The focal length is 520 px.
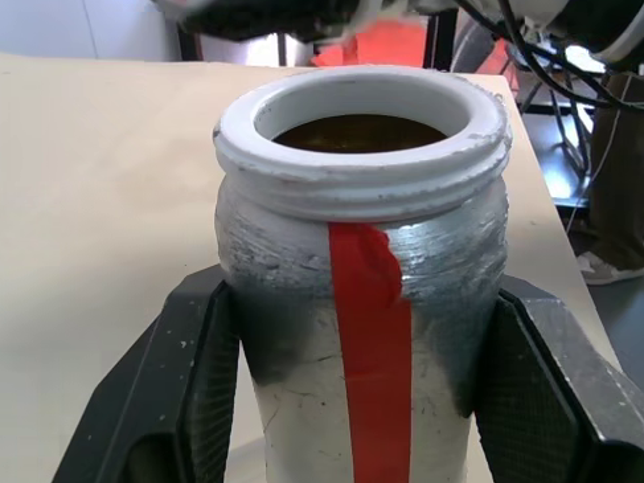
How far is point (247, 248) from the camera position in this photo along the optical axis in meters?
0.070

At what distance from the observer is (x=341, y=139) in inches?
3.51

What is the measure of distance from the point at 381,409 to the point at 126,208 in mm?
349

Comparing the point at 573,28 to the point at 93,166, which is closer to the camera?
the point at 573,28

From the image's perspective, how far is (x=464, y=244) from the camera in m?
0.067

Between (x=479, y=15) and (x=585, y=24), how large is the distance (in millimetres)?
60

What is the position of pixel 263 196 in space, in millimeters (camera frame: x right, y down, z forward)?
(-7, -6, 65)

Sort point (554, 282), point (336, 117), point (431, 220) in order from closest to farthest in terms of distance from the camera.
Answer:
point (431, 220), point (336, 117), point (554, 282)

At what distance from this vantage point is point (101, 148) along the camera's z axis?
476mm

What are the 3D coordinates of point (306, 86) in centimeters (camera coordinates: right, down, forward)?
(-0.3, -2.5, 8.4)

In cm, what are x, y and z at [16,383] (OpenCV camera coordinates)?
(-14.3, 6.7, 24.1)

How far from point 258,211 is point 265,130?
18 millimetres

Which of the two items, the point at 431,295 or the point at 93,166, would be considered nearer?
the point at 431,295

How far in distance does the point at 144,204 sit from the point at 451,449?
1.131ft

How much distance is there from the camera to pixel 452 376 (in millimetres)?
77

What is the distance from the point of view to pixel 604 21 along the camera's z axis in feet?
0.996

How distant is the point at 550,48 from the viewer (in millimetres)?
354

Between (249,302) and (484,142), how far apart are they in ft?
0.127

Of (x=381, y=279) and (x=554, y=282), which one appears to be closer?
(x=381, y=279)

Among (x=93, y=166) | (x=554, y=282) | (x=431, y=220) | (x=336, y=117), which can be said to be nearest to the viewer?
(x=431, y=220)

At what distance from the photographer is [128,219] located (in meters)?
0.372

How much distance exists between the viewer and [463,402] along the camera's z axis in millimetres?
82
